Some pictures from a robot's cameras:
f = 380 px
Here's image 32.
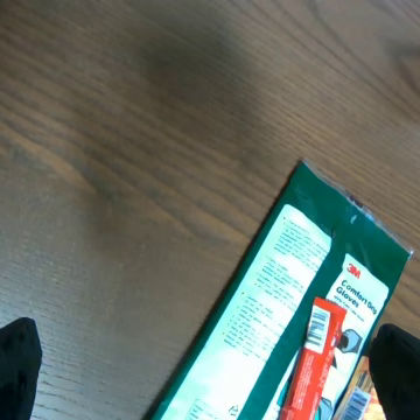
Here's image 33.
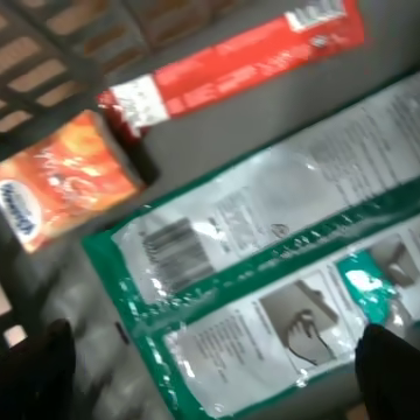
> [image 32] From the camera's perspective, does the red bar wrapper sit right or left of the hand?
right
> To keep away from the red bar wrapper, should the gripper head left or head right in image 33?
left
